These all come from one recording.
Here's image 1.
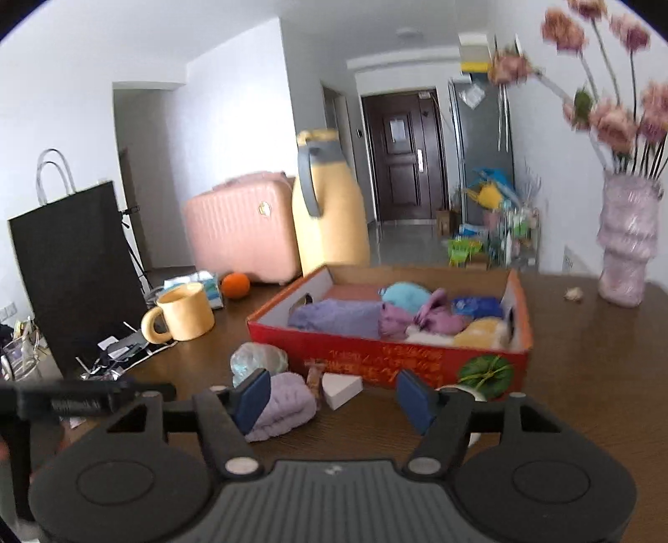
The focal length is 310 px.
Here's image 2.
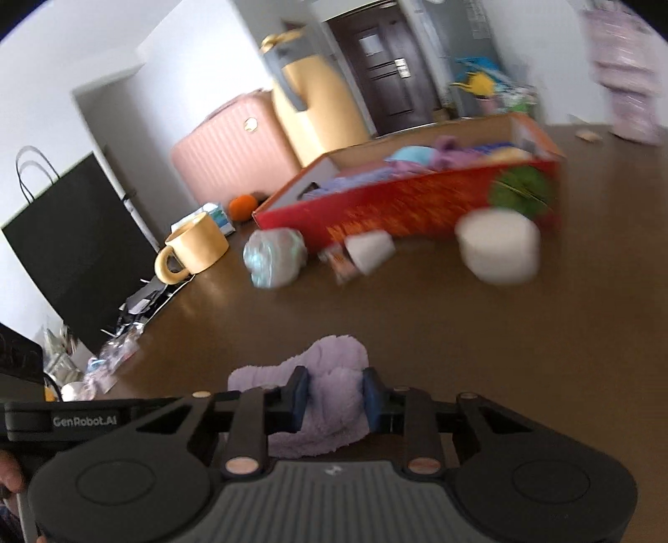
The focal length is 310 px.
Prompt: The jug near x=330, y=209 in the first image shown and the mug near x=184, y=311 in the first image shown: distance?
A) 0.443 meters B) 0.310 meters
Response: B

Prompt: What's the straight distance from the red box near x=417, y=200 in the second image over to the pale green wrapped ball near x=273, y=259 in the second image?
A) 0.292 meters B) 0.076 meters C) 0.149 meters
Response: C

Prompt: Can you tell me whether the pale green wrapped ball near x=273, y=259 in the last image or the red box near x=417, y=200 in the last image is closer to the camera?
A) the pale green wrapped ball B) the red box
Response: B

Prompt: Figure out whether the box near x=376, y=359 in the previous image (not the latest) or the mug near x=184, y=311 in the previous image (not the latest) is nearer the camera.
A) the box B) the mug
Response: A

